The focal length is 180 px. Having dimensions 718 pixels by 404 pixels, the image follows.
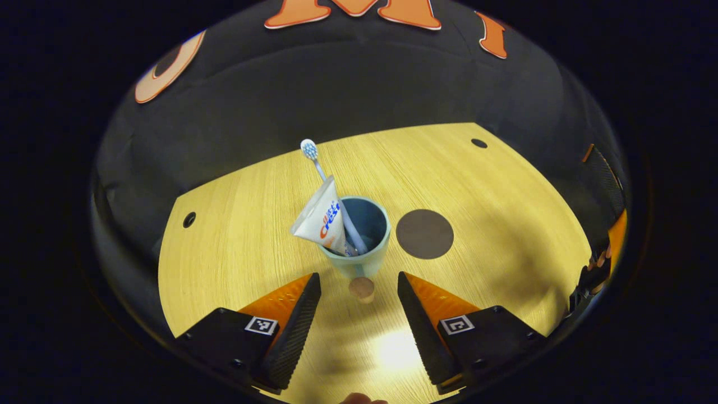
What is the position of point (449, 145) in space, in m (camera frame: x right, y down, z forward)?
(0.286, -0.217, 0.487)

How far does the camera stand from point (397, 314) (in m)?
0.231

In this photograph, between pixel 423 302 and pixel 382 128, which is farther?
pixel 382 128

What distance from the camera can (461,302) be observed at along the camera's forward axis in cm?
8.7

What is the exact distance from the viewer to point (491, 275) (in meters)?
0.244

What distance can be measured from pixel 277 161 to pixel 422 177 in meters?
0.416

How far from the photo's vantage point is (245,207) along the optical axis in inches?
15.42

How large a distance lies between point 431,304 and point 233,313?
11.8 centimetres

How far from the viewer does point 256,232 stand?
0.343 m

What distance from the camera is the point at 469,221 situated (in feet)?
1.056

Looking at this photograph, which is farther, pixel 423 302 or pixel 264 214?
pixel 264 214

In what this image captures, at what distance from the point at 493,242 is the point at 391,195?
0.821 ft

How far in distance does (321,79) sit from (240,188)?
1.294 feet

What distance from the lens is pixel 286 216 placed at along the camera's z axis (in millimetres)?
365

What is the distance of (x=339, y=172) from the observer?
43.3 centimetres

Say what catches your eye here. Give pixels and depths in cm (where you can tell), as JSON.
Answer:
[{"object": "white toothpaste tube", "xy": [322, 219]}, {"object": "toothbrush", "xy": [313, 157]}, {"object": "wooden desktop", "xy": [235, 264], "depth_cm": 29.5}, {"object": "dark round coaster", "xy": [424, 234], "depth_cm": 31.5}, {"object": "blue-green cup", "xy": [364, 247]}]

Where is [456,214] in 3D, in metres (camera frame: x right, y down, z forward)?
(0.204, 0.020, 0.335)

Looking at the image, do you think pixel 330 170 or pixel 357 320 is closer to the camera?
pixel 357 320
